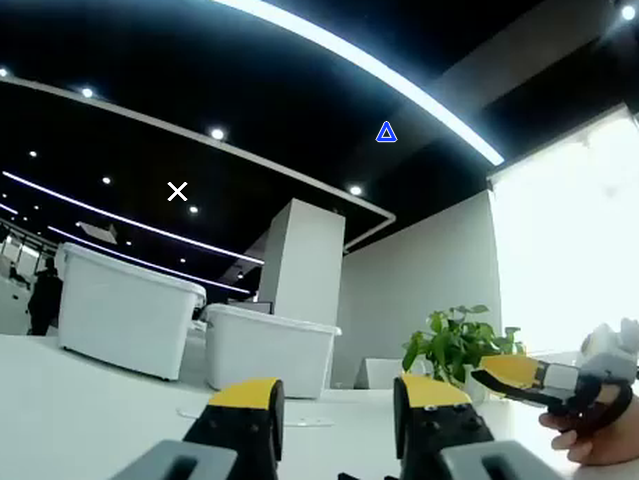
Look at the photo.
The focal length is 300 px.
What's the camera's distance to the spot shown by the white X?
The distance from the camera to the spot shown by the white X comes out to 3.84 m.
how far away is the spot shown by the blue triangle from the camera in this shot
In this image, the depth of the spot shown by the blue triangle is roughly 2.63 m.
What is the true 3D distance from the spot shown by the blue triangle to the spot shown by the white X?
The spot shown by the blue triangle and the spot shown by the white X are 2.96 m apart.
